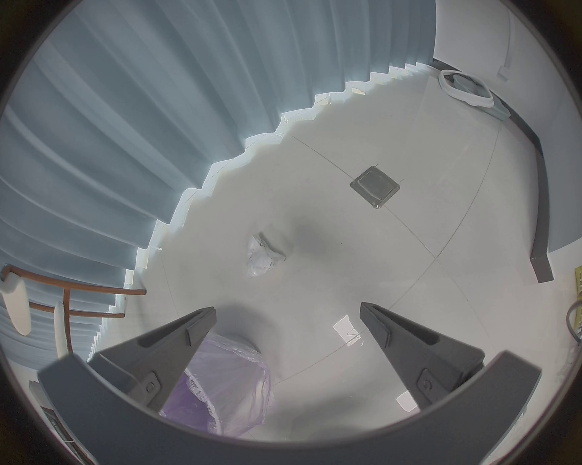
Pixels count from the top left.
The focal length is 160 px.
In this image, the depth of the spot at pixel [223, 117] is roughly 44.4 centimetres.
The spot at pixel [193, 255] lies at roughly 54.0 centimetres from the camera.
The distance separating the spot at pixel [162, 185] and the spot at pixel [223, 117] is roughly 37.5 centimetres.
